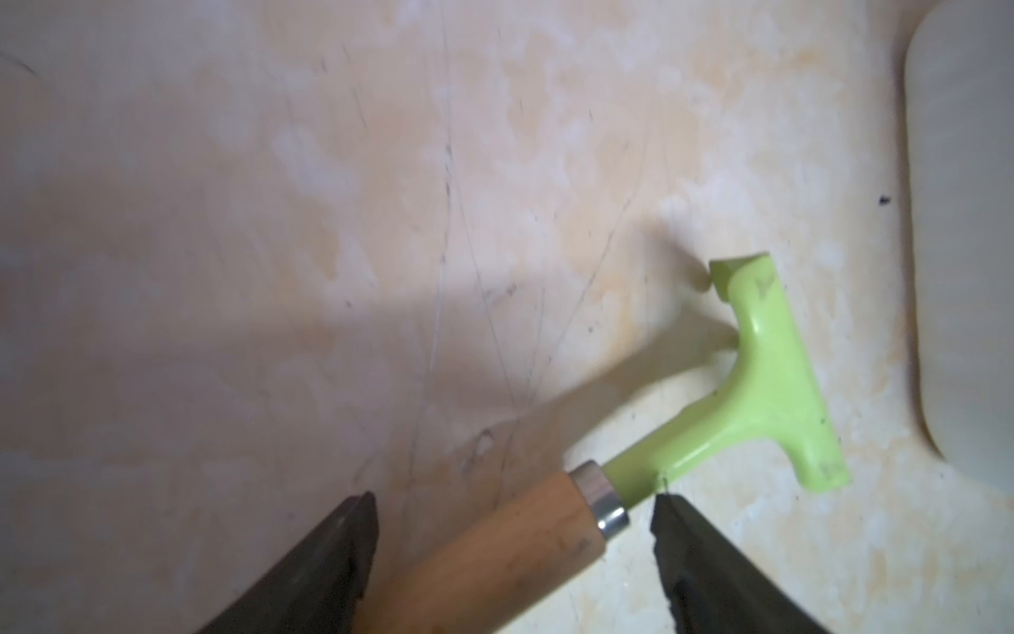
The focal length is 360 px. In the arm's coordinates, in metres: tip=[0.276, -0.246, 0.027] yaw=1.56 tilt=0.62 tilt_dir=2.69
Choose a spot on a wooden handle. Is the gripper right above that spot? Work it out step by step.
Wooden handle: at (507, 556)
Going straight down, the gripper lands at: (512, 514)
Gap right in the picture ≈ -0.003 m
Gap up in the picture ≈ -0.007 m
Picture right, in the arm's axes = (cos(yaw), sin(yaw)) = (cos(1.56), sin(1.56)) = (0.011, 1.000)
Picture up, in the arm's axes = (-sin(yaw), cos(yaw)) = (-1.000, 0.011)
Move = gap right × picture right + gap up × picture up = -0.003 × (0.011, 1.000) + (-0.007) × (-1.000, 0.011) = (0.007, -0.003) m
New position = tip + move = (0.276, -0.246) + (0.007, -0.003) = (0.283, -0.249) m
Distance to move = √(0.007² + (-0.003)²) = 0.008 m
Lined up (within 0.02 m)? 0.008 < 0.02, so yes
